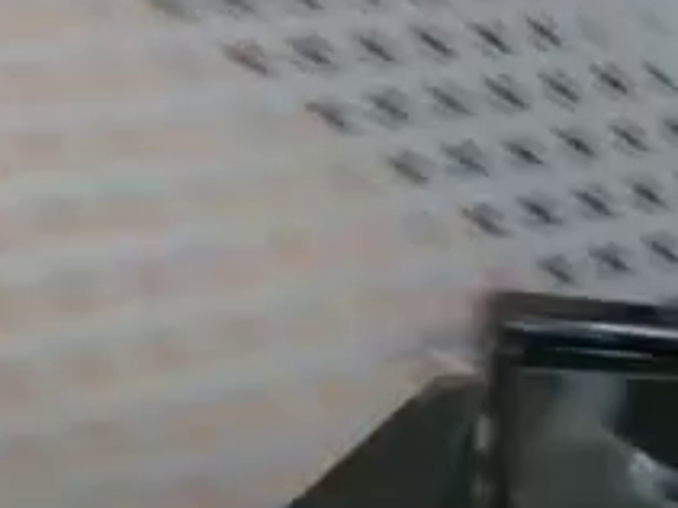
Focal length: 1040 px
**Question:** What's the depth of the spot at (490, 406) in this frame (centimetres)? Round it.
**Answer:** The spot at (490, 406) sits about 16 centimetres away.

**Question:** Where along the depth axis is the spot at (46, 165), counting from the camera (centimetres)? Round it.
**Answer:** 16 centimetres, roughly.

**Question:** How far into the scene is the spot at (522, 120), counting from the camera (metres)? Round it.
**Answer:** The spot at (522, 120) sits about 0.18 metres away.

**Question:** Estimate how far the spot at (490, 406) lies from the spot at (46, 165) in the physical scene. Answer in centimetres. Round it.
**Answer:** Roughly 7 centimetres.

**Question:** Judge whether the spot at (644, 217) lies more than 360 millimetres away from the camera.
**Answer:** no

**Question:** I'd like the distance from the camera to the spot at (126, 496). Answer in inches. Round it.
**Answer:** About 6 inches from the camera.

